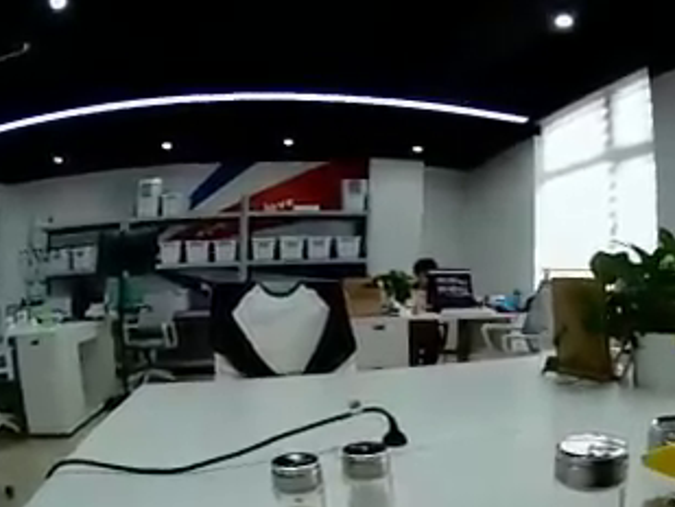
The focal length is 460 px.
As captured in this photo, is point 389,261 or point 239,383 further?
point 389,261

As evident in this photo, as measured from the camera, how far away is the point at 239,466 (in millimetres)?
573

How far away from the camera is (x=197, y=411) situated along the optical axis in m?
0.857

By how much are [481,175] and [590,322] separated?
492.9 cm

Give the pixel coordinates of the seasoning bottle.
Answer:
[669, 490]

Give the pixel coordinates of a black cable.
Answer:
[226, 457]

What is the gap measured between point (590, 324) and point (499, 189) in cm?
447.4

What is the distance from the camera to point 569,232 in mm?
3705

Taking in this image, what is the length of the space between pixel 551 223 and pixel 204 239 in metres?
3.832

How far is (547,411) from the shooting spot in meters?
0.723

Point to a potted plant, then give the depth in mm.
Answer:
(665,304), 777 mm

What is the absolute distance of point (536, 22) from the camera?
292.0 centimetres

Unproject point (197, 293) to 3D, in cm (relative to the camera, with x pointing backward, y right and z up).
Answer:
(-514.1, -164.0, -39.7)

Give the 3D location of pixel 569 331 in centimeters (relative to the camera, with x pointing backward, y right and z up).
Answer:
(-97.7, 54.6, -17.9)

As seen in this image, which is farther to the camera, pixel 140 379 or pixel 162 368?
pixel 162 368

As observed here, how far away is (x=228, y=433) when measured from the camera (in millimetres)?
719

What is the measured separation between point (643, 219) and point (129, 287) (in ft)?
13.505

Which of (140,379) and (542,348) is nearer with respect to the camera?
(542,348)

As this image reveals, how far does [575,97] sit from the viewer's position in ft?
11.542

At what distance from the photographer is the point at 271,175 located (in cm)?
567.3
